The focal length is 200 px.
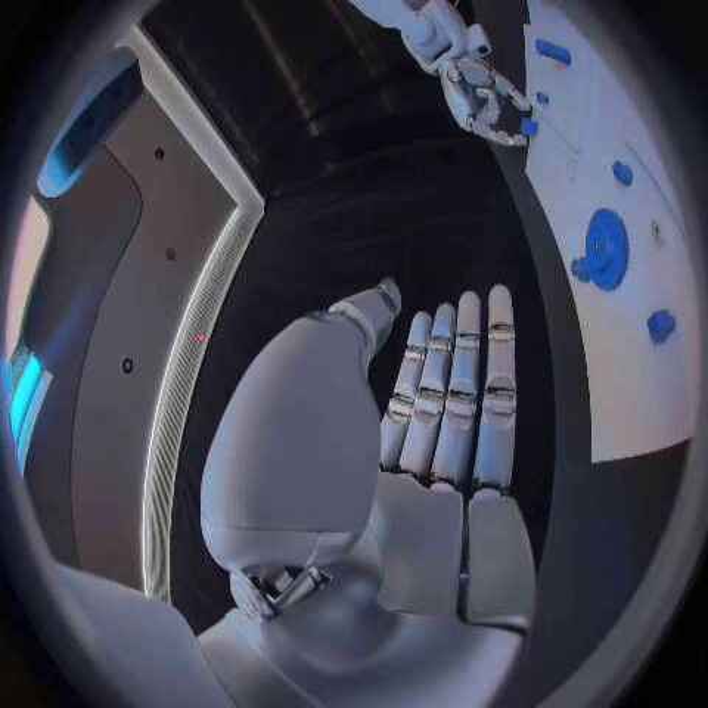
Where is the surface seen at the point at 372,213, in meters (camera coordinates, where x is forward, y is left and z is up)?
(0.852, -0.070, 0.532)

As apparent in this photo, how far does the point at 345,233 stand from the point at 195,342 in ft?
3.374

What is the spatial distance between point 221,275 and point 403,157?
130.9 cm

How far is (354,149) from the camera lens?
1079mm

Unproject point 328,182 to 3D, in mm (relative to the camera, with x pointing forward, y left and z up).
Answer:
(1158, 201, 936)

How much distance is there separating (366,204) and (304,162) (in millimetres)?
767

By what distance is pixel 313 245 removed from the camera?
0.944 m

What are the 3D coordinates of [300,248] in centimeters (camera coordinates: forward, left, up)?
(98.3, 30.8, 45.1)

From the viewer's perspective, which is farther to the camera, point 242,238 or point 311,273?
point 242,238

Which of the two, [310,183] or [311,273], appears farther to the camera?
[310,183]

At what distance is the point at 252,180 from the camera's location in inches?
51.42

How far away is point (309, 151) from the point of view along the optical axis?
3.695 feet

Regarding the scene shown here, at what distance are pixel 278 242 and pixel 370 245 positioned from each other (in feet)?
2.224

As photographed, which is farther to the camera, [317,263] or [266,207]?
[266,207]

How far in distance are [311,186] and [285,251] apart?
55.7 cm

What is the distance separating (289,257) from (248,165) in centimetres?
102.0

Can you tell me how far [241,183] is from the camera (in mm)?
1200

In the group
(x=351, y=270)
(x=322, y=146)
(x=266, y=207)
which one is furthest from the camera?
(x=266, y=207)

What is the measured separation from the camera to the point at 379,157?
1.023 metres

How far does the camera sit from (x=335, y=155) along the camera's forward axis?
113.3cm

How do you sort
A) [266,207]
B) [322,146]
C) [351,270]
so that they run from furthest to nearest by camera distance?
[266,207] > [322,146] > [351,270]

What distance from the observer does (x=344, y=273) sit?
2.587 feet

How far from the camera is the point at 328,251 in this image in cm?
87.8
